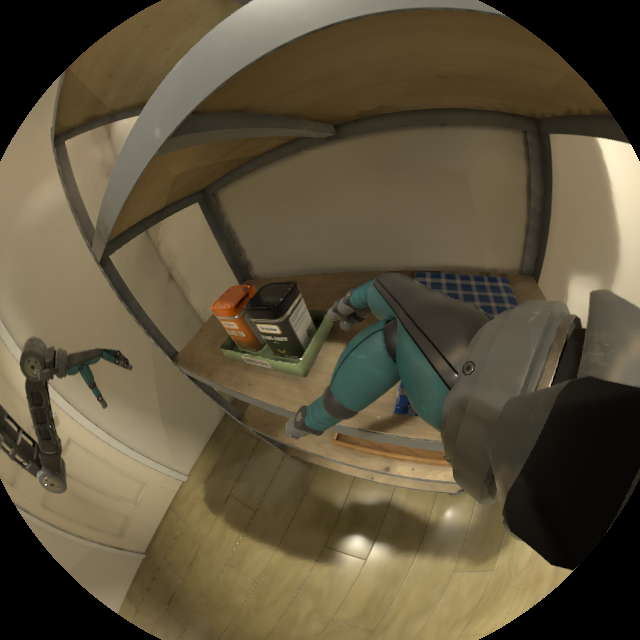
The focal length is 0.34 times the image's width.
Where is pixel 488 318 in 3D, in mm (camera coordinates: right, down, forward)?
(62, -1, 62)

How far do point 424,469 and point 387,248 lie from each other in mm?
592

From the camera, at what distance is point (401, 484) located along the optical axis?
67.3cm

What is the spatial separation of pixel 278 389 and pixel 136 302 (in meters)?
0.432

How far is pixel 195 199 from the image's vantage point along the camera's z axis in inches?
20.35

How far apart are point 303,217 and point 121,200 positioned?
44.6cm

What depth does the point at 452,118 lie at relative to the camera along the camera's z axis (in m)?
0.214

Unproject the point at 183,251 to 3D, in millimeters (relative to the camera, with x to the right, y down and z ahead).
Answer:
(-617, -310, 805)

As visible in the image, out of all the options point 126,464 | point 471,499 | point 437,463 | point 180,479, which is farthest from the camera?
point 180,479

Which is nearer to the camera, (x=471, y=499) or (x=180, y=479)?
(x=471, y=499)

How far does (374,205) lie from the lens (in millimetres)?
426

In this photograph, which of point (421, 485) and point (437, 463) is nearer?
point (437, 463)

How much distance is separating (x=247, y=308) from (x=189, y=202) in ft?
1.560

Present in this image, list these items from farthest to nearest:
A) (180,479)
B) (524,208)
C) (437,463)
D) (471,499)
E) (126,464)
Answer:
(180,479)
(126,464)
(471,499)
(437,463)
(524,208)

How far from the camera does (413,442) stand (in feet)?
0.733

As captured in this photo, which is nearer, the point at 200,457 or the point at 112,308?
the point at 112,308

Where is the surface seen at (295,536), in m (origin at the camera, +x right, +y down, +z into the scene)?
(-0.116, 1.026, 0.646)

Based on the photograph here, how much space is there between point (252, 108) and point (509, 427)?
0.882 ft

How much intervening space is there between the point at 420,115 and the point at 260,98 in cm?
32.2

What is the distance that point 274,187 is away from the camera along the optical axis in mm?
476

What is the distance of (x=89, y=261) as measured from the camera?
0.550 metres

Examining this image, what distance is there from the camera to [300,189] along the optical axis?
1.509ft

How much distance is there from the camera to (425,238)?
0.429 m
